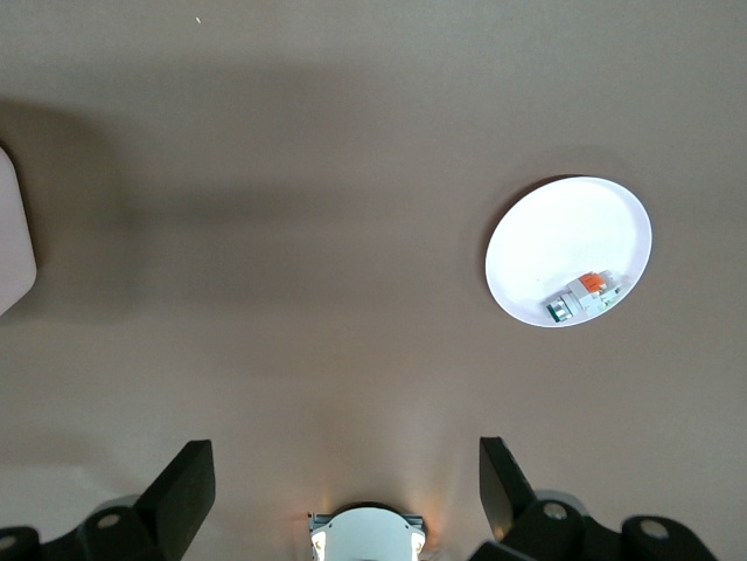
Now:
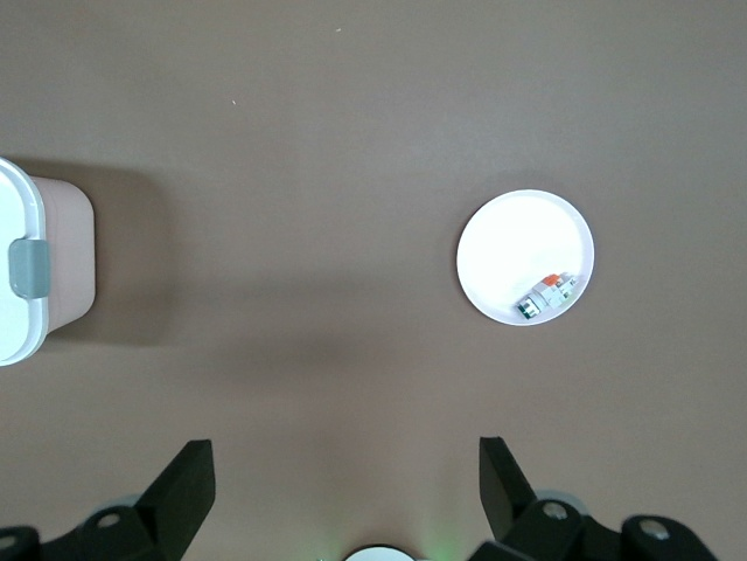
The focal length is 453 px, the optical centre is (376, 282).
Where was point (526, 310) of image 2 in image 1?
[557, 313]
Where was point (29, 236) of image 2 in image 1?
out of view
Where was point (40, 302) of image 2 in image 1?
out of view
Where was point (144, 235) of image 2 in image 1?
[89, 198]
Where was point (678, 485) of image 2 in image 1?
[665, 465]
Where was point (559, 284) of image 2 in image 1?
[602, 291]
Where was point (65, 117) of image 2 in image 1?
out of view
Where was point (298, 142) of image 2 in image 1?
[292, 86]
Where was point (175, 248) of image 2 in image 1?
[133, 216]
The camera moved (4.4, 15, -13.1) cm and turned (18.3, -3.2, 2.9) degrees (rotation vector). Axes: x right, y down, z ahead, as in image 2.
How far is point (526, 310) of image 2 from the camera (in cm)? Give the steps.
Match in image 1: (557, 313)
Lens distortion: small
With the camera's turn undone = (557, 313) rotated by (-18.3, 3.2, -2.9) degrees = (608, 459)
Parallax in y = 459 - 310 = 149 px
Pixels from centre = 459 - 282 = 177 px
Depth = (focal length * move down - pixels from centre * move ahead) / parallax = (453 * 15 - 177 * (-13.1)) / 149 = (6795 - (-2318.7)) / 149 = 9113.7 / 149 = 61.2 cm
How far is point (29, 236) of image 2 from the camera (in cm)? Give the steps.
Match in image 1: out of view, so can't triangulate
Depth by eye ~ 48.5 cm
